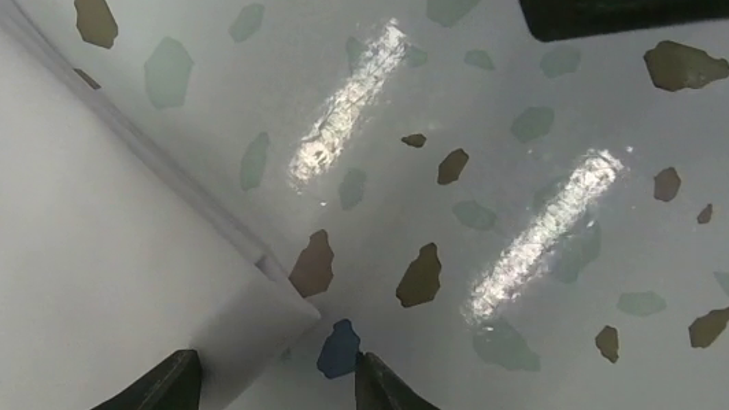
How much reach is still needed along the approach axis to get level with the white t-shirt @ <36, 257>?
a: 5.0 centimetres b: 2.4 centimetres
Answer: b: 2.4 centimetres
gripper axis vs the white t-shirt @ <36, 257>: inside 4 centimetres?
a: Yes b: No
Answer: b: No
